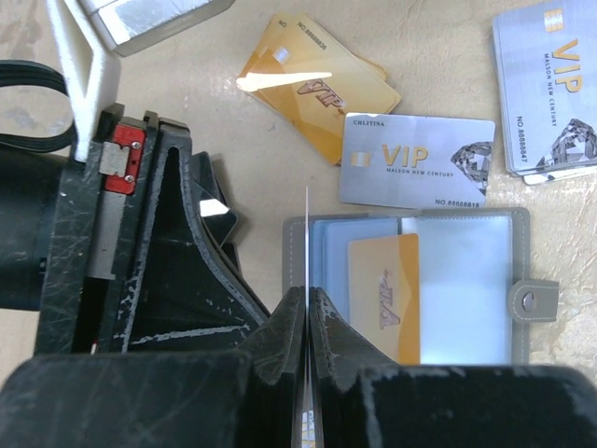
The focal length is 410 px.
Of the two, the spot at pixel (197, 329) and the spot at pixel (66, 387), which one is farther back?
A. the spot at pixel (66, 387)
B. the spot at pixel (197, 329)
B
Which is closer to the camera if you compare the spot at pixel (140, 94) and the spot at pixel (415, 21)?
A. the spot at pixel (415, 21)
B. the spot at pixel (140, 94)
A
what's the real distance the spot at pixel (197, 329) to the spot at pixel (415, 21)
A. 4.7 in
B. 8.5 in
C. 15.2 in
B
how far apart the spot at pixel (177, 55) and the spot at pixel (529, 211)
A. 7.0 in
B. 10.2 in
B
